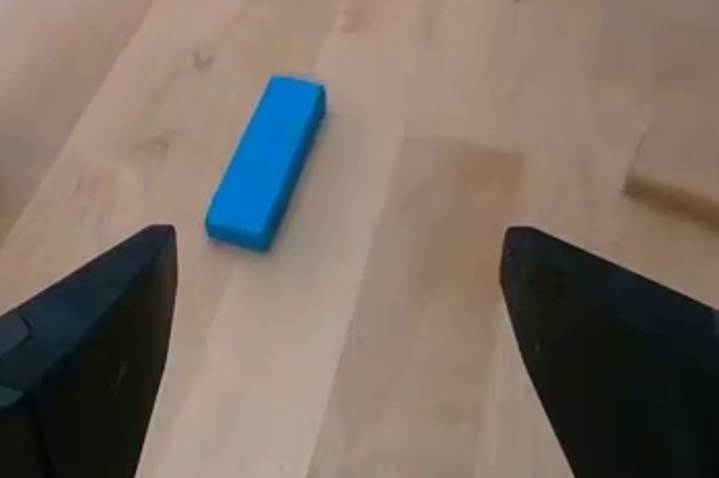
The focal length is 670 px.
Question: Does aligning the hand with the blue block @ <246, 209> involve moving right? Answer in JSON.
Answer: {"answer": false}

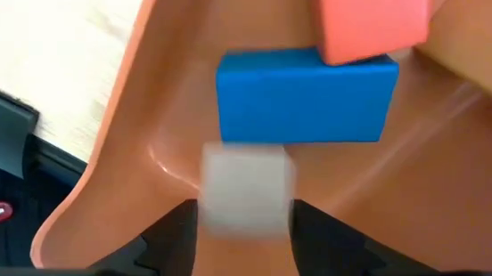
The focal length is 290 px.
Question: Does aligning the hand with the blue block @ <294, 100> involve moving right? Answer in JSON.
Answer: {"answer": true}

